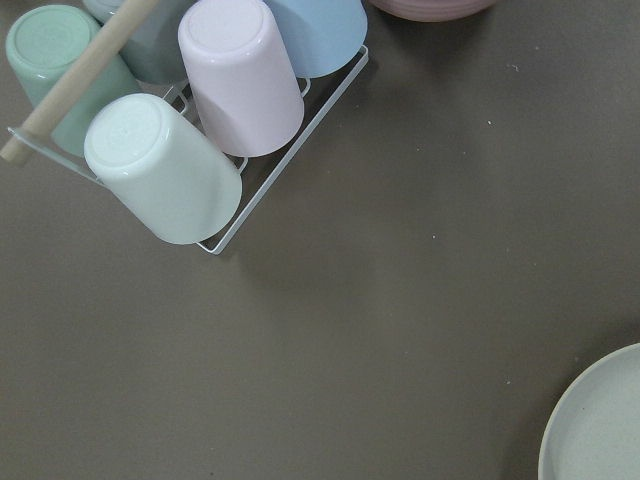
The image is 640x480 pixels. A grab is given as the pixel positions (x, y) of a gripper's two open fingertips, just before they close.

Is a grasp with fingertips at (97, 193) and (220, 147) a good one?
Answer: Yes

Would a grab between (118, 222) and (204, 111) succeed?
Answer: Yes

